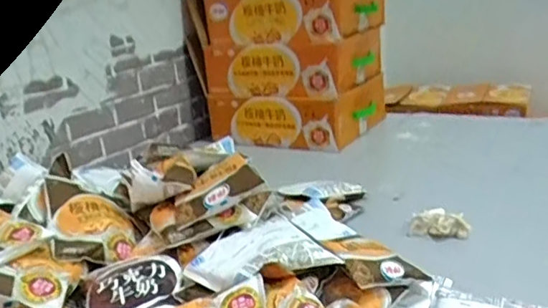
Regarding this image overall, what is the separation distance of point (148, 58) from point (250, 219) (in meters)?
0.626

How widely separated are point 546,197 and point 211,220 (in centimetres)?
93.0

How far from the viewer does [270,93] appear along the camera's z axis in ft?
3.683

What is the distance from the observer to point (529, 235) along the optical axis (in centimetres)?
130.7

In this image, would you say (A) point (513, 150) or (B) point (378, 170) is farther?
(B) point (378, 170)

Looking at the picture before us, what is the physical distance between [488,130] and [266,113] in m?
0.445

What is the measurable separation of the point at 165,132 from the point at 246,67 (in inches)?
8.38

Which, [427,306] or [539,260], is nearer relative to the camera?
[427,306]

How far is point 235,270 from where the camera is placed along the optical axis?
0.495m

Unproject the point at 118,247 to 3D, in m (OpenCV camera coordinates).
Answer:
(-0.163, 0.099, 0.593)

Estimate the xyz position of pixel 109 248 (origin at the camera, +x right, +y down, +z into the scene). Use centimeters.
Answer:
(-17.1, 9.9, 58.5)

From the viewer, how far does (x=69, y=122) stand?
96.4 centimetres

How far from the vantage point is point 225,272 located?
1.642ft

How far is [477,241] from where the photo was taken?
52.87 inches

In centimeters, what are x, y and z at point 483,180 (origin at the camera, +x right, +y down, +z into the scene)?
(45.0, 5.8, 120.9)

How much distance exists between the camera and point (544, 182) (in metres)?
1.197

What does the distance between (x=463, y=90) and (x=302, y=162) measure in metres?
0.841

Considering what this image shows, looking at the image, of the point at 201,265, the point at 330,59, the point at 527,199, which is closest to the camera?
the point at 201,265

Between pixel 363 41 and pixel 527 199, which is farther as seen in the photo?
pixel 527 199

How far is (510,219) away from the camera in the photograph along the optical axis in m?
1.279

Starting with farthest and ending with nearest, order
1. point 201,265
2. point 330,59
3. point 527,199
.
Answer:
point 527,199, point 330,59, point 201,265

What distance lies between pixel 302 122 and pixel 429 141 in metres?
0.266

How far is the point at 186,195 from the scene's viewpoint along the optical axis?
600 millimetres
